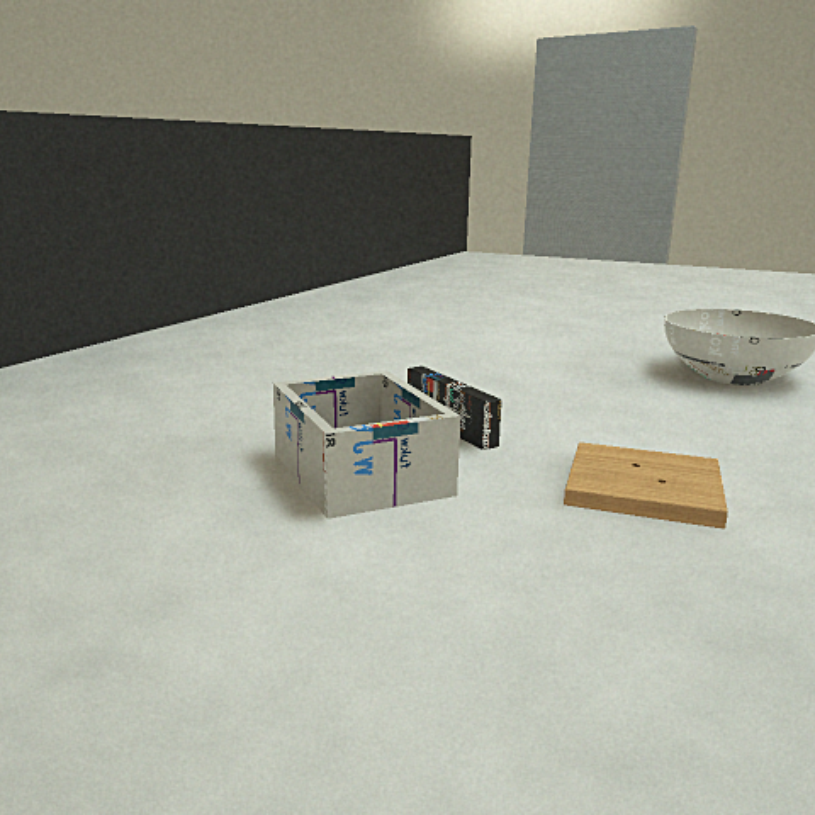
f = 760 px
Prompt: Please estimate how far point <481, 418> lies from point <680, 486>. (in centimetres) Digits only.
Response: 13.1

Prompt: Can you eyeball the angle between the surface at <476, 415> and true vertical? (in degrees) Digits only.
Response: 0

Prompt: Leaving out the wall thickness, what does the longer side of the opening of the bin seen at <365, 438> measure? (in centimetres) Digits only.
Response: 9.0

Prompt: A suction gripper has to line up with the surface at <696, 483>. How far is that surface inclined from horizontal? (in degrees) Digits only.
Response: 0

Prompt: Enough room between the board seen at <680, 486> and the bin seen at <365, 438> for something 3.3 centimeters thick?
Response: Yes

